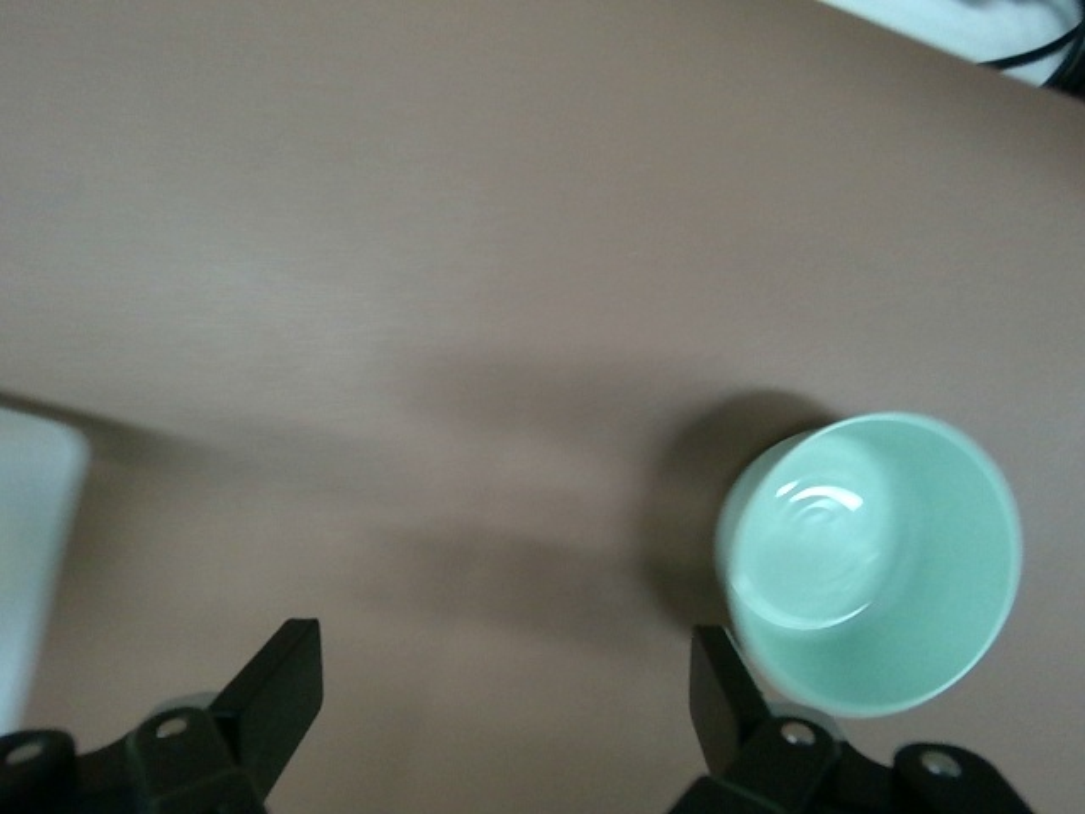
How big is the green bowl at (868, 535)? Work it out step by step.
Actual span: about 12.2 cm
Opposite edges: (732, 610), (1016, 519)
Span in the image = sqrt((1016 - 732)^2 + (610 - 519)^2) = 298 px
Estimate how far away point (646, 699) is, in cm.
29.5
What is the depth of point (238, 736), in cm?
11.4
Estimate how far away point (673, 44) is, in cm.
27.7
